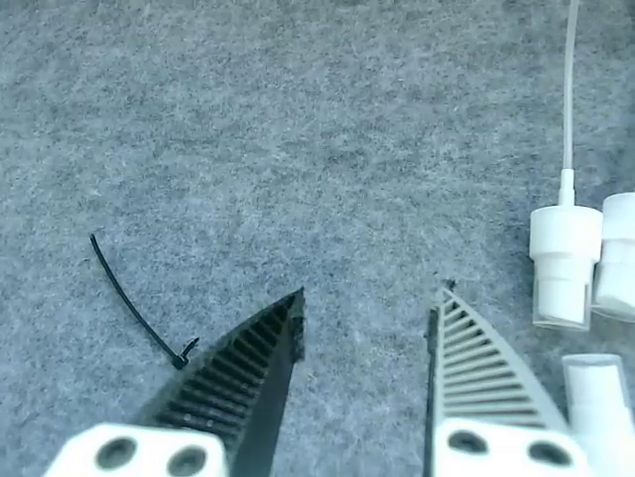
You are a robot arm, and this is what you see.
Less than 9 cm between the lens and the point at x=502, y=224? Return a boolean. false
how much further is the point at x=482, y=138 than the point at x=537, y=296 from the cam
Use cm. 3 cm
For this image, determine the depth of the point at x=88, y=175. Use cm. 21 cm
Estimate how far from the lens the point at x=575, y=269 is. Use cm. 15 cm
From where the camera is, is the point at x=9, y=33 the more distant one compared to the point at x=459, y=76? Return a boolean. true
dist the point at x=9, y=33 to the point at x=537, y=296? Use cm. 29 cm
